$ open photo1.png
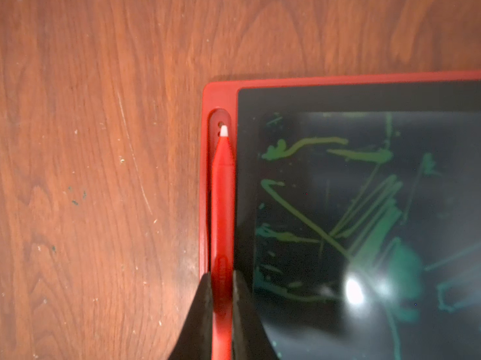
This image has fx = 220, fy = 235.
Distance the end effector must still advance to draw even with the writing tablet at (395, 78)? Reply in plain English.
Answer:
The remaining forward travel before the fingers are even with the writing tablet at (395, 78) is 16 mm.
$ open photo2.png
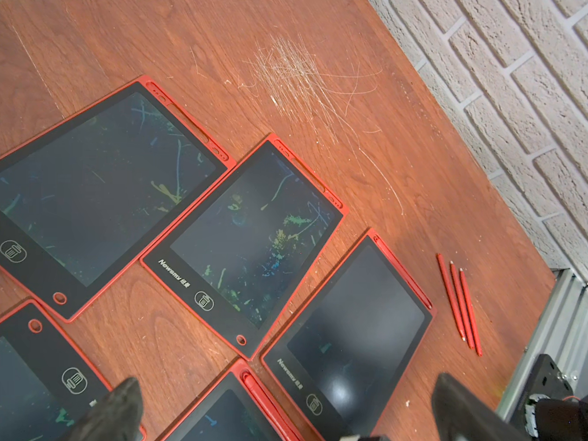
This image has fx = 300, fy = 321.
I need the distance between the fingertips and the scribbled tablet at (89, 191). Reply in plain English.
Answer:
The gap from the gripper tips to the scribbled tablet at (89, 191) is around 281 mm.
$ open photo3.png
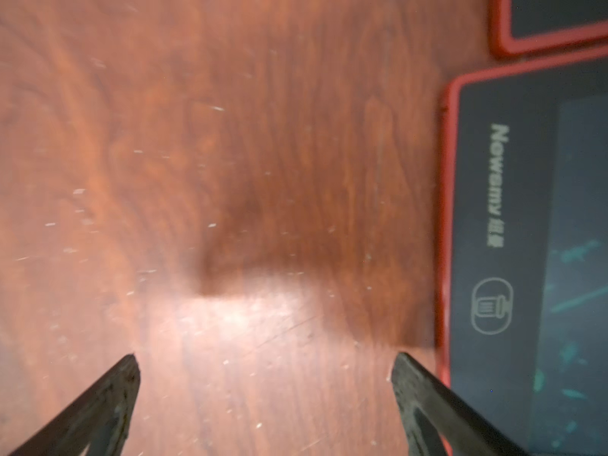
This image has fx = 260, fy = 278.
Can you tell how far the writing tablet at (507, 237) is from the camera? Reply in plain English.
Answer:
The writing tablet at (507, 237) lies at roughly 87 mm from the camera.
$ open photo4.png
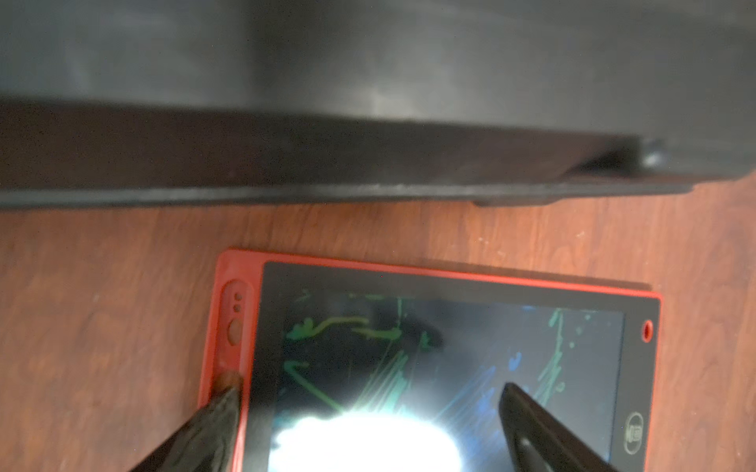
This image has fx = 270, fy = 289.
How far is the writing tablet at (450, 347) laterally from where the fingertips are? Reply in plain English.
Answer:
The side offset from the fingertips to the writing tablet at (450, 347) works out to 33 mm right.
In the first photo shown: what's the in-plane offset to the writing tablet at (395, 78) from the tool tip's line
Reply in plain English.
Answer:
For the TCP to aim directly at the writing tablet at (395, 78), the required in-plane correction is 57 mm right and 79 mm up.
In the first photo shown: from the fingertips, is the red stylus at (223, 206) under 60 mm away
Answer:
yes
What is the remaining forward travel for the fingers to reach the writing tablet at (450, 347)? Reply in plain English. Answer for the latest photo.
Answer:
Counting only the direction the gripper points, the writing tablet at (450, 347) is ahead of the jaw tips by 20 mm.
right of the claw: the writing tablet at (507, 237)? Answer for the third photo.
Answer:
yes
